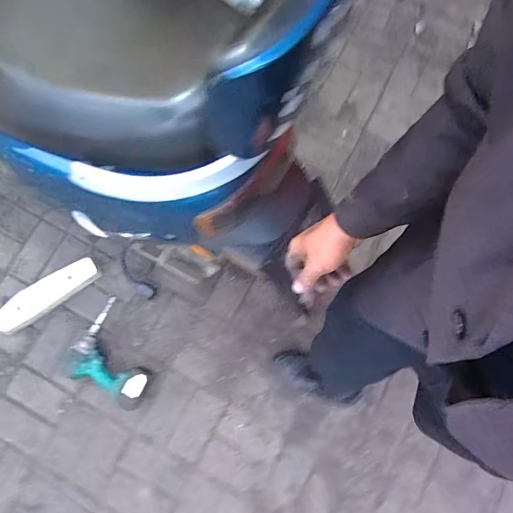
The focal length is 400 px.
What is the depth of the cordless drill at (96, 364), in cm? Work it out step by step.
Edges: (111, 297), (129, 409)
Physical span ≈ 33.2 cm
Span in the image = √((129 − 111)² + (409 − 297)²) = 113 px
Distance from the camera = focal length × physical span / span in the image = 400 × 33.2 / 113 = 117.5 cm
